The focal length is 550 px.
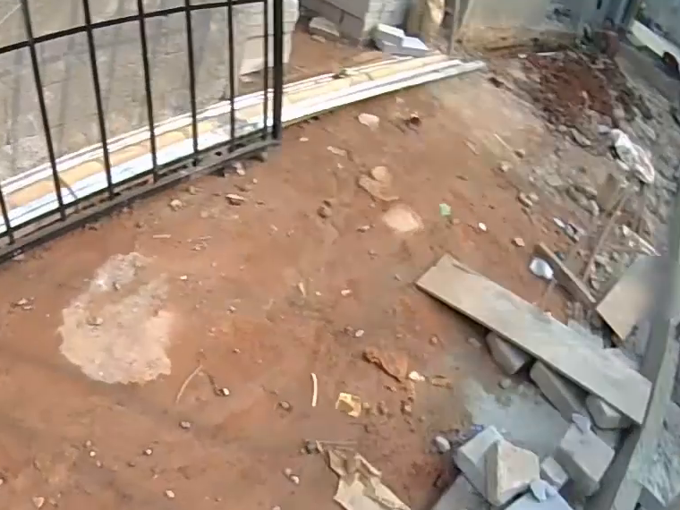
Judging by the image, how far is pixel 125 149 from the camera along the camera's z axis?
2.166 meters

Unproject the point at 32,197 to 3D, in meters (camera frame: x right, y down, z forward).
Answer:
(-1.144, -0.260, 1.873)

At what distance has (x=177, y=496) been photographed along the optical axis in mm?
1397

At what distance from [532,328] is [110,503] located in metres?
1.844

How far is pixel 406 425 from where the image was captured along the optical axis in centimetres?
190.9

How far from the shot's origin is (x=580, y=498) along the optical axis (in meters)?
1.878

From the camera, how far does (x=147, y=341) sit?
5.582 ft

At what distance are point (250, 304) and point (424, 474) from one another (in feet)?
2.813

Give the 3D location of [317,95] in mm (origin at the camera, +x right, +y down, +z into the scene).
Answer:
(-79, -974, 3333)

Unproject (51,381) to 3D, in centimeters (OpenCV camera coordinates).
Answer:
(-89.1, 38.5, 151.2)

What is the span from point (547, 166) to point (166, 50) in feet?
9.962

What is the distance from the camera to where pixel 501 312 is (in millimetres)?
2398

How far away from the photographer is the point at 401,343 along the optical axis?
216.9cm

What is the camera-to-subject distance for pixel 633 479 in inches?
67.68

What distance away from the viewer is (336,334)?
80.70 inches
